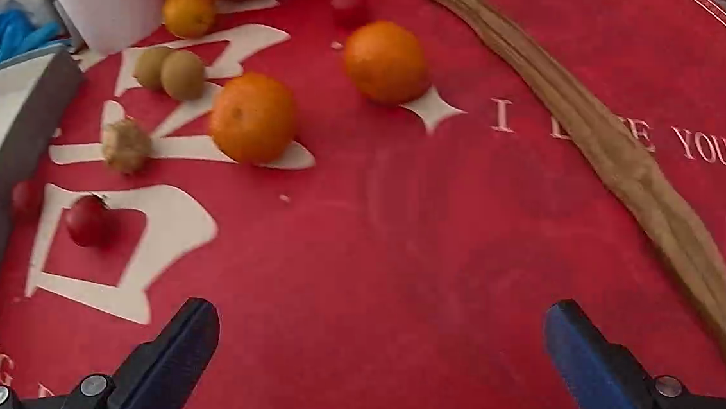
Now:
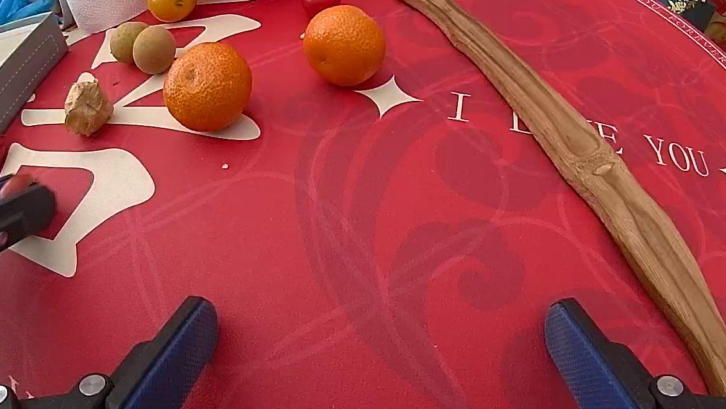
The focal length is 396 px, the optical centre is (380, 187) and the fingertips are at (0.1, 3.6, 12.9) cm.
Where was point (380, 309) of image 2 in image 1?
[452, 327]
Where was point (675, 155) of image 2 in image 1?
[701, 145]
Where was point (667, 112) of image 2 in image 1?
[692, 98]
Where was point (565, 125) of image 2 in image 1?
[603, 130]
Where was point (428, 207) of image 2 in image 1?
[485, 224]
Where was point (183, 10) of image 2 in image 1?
[204, 26]
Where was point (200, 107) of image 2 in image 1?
[253, 145]
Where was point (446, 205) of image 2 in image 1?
[501, 220]
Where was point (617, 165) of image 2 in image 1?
[652, 168]
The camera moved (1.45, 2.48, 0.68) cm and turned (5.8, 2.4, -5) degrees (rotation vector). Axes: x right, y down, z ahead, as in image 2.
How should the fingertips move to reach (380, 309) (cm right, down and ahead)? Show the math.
In image 1: (452, 327)
Lens distortion: small
Without the rotation = (452, 327) rotated by (-5.8, -2.4, 5) degrees = (423, 378)
Disparity in y = 378 - 309 = 69 px
Pixels from centre = 378 - 187 = 191 px
Depth = (focal length * move down - pixels from centre * move ahead) / disparity = (396 * 2.48 - 191 * 0.68) / 69 = (982.08 - 129.88) / 69 = 852.2 / 69 = 12.4 cm
Right of the camera = (x - centre x) * depth / focal length = (380 - 380) * 12.4 / 396 = 0.0 cm
Down from the camera = (y - centre y) * depth / focal length = (309 - 187) * 12.4 / 396 = 3.8 cm
Offset = (right, down, depth) - fingertips = (0.0, 3.8, 12.4) - (0.1, 3.6, 12.9) = (-0.1, 0.2, -0.5) cm
Would closing now pinch that exact spot? yes
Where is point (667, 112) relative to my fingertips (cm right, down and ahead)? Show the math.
In image 1: (692, 98)
Lens distortion: large, but it has little effect on this depth
Without the rotation = (692, 98) rotated by (-5.8, -2.4, 5) degrees = (666, 167)
Disparity in y = 167 - 112 = 55 px
Pixels from centre = 167 - 187 = -20 px
Depth = (focal length * move down - pixels from centre * move ahead) / disparity = (396 * 2.48 - (-20) * 0.68) / 55 = (982.08 - (-13.6)) / 55 = 995.68 / 55 = 18.1 cm
Right of the camera: about 16.5 cm
Down from the camera: about -4.3 cm
Offset = (right, down, depth) - fingertips = (16.5, -4.3, 18.1) - (0.1, 3.6, 12.9) = (16.4, -7.9, 5.2) cm
Would closing now pinch that exact spot? no
